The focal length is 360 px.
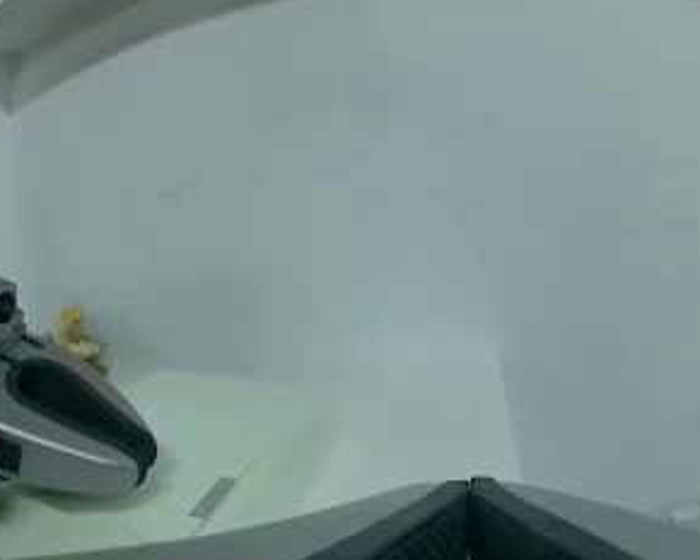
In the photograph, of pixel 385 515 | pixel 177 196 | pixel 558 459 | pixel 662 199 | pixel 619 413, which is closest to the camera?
pixel 385 515

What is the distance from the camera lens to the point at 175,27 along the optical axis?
577 mm

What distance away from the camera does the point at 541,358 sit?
1.560 ft

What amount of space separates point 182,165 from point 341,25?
1.076 feet

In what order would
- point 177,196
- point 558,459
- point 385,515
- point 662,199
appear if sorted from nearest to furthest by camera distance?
1. point 385,515
2. point 662,199
3. point 558,459
4. point 177,196

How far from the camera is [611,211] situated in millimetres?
412

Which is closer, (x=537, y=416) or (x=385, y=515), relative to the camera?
(x=385, y=515)

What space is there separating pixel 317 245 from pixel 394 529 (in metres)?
0.498

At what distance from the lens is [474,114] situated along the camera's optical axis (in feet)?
1.487

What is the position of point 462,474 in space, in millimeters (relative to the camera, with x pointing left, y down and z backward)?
(-83, 157, -261)

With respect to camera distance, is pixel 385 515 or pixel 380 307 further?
pixel 380 307

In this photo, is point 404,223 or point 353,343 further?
point 353,343

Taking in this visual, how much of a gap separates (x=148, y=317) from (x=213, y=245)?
20.9 centimetres

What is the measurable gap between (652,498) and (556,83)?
735 mm

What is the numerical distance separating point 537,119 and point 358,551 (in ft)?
1.693

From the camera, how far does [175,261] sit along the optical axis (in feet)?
2.100

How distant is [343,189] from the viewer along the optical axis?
527mm

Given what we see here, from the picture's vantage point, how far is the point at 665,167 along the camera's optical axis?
14.78 inches

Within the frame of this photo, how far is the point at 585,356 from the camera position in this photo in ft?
1.489

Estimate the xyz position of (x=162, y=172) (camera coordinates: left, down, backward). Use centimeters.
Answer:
(32.0, -17.8, -62.1)

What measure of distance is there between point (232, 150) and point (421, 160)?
29.1cm

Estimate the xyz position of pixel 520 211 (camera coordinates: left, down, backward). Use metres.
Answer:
(-0.225, -0.098, -0.455)

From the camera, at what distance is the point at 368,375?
503 mm
